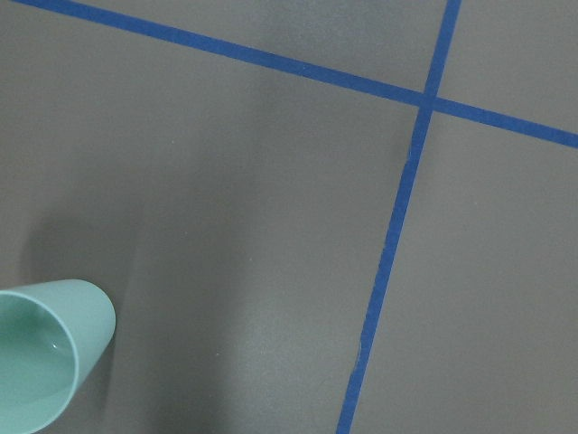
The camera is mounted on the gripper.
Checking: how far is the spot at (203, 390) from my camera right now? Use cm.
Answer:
I'd say 30.2 cm.
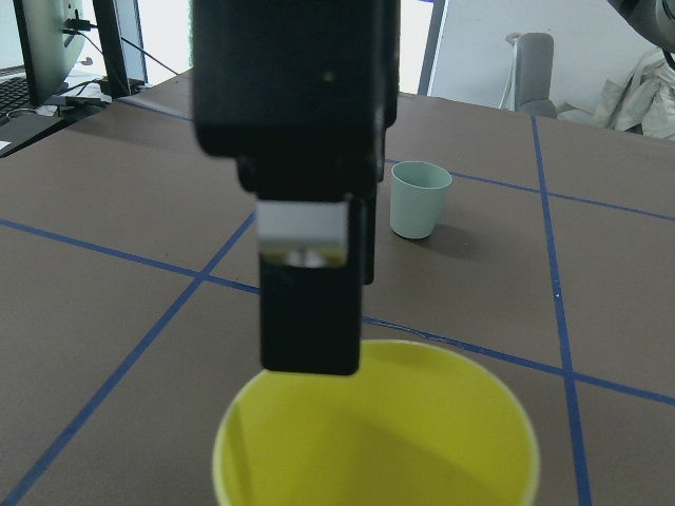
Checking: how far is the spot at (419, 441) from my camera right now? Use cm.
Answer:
I'd say 14.8 cm.
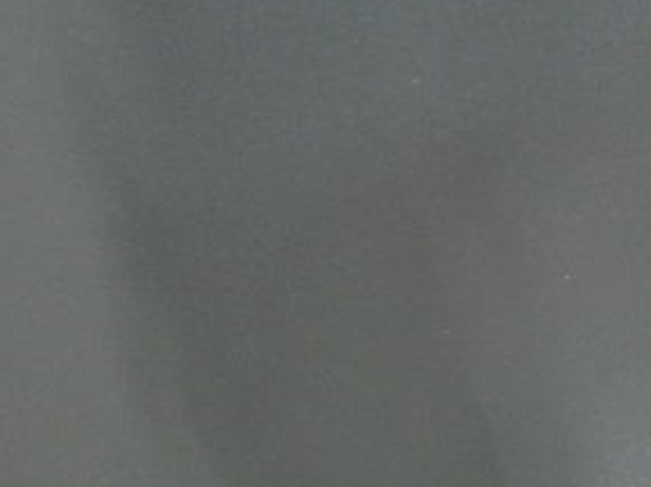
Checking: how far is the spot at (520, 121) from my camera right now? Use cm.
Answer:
I'd say 27.2 cm.
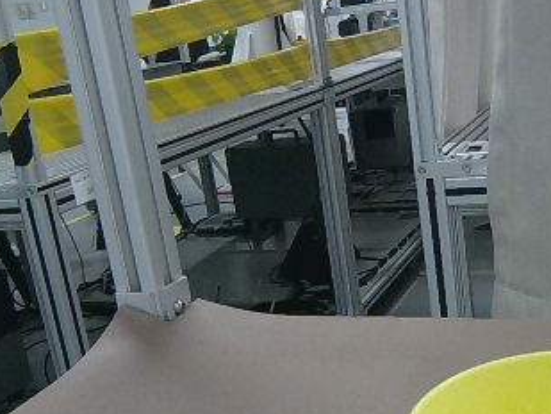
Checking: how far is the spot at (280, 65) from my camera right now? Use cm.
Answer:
I'd say 212.4 cm.
